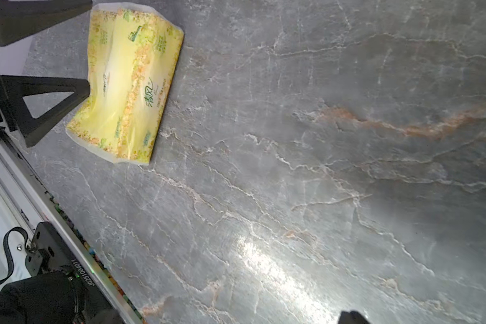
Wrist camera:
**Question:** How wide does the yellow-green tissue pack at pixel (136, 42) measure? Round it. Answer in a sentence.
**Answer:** For the yellow-green tissue pack at pixel (136, 42), the width is 0.08 meters.

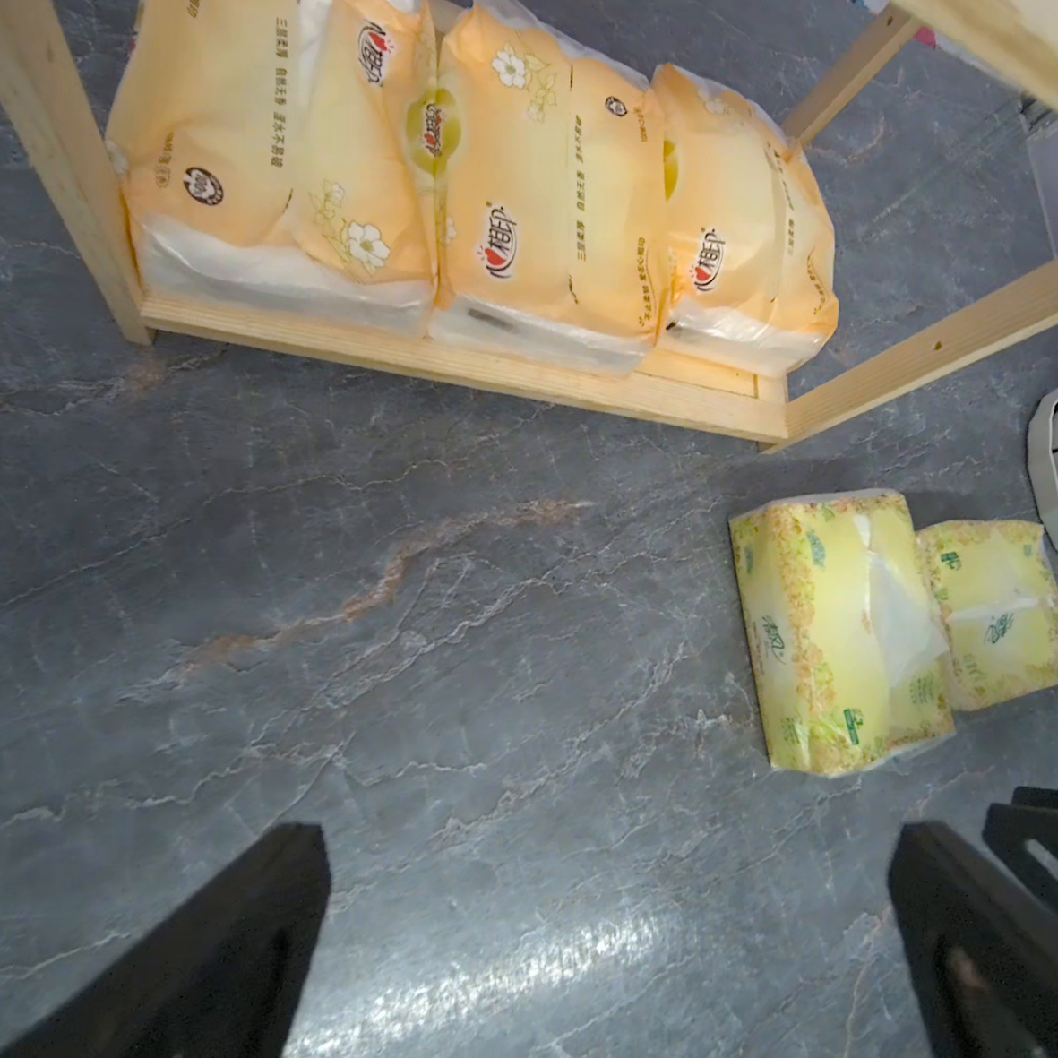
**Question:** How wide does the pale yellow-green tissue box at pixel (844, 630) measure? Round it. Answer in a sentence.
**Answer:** For the pale yellow-green tissue box at pixel (844, 630), the width is 0.10 meters.

